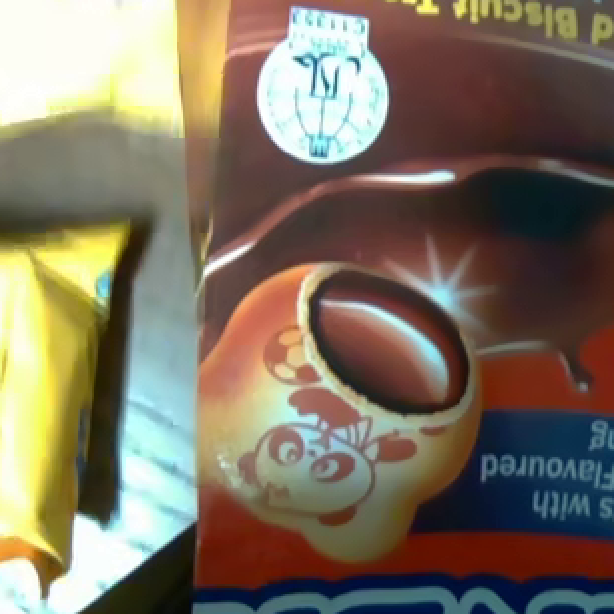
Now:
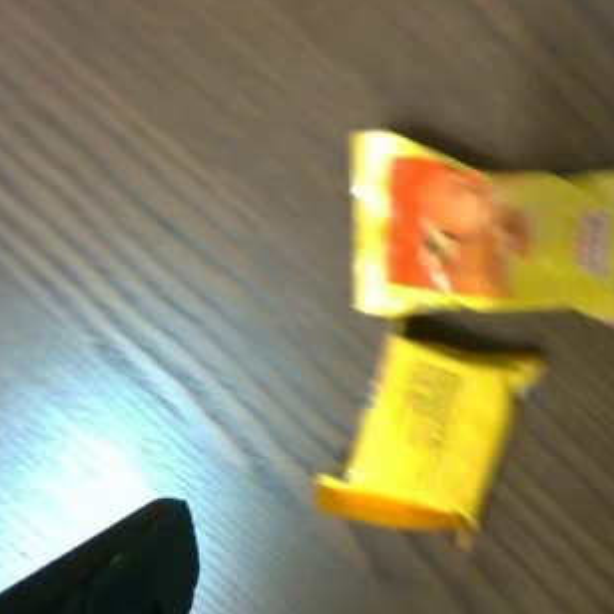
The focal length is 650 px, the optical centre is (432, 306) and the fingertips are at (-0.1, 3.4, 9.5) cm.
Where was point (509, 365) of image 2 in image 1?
[38, 239]
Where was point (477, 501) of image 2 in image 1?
[45, 500]
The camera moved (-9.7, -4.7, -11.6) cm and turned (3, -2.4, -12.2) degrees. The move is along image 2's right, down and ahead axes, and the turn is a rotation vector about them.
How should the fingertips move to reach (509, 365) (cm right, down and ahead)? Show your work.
In image 1: (38, 239)
Lens distortion: small
Without the rotation = (38, 239) rotated by (-3, 2.4, 12.2) degrees = (95, 198)
Parallax in x = 95 - 509 = -414 px
Pixels from centre = 95 - 432 = -337 px
Depth = (focal length * move right - pixels from centre * move ahead) / parallax = (650 * (-9.7) - (-337) * (-11.6)) / (-414) = (-6305 - 3909.2) / (-414) = -10214.2 / (-414) = 24.7 cm
Right of the camera = (x - centre x) * depth / focal length = (509 - 432) * 24.7 / 650 = 2.9 cm
Down from the camera = (y - centre y) * depth / focal length = (365 - 306) * 24.7 / 650 = 2.2 cm
From the fingertips = (right, down, depth) - fingertips = (2.9, 2.2, 24.7) - (-0.1, 3.4, 9.5) = (3.0, -1.2, 15.2) cm
Would closing now pinch that exact spot? no
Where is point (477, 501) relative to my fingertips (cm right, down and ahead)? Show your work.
In image 1: (45, 500)
Lens distortion: small
Without the rotation = (45, 500) rotated by (-3, 2.4, 12.2) degrees = (41, 449)
Parallax in x = 41 - 477 = -436 px
Pixels from centre = 41 - 432 = -391 px
Depth = (focal length * move right - pixels from centre * move ahead) / parallax = (650 * (-9.7) - (-391) * (-11.6)) / (-436) = (-6305 - 4535.6) / (-436) = -10840.6 / (-436) = 24.9 cm
Right of the camera = (x - centre x) * depth / focal length = (477 - 432) * 24.9 / 650 = 1.7 cm
Down from the camera = (y - centre y) * depth / focal length = (501 - 306) * 24.9 / 650 = 7.5 cm
From the fingertips = (right, down, depth) - fingertips = (1.7, 7.5, 24.9) - (-0.1, 3.4, 9.5) = (1.8, 4.1, 15.4) cm
Would closing now pinch that exact spot? no
